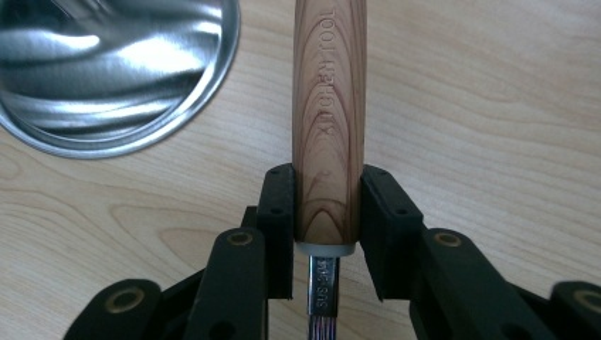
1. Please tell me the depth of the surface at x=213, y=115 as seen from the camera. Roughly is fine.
~6 inches
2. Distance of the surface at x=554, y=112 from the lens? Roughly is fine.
~6 inches
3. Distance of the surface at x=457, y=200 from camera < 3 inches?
no
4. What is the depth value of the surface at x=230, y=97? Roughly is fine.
~6 inches
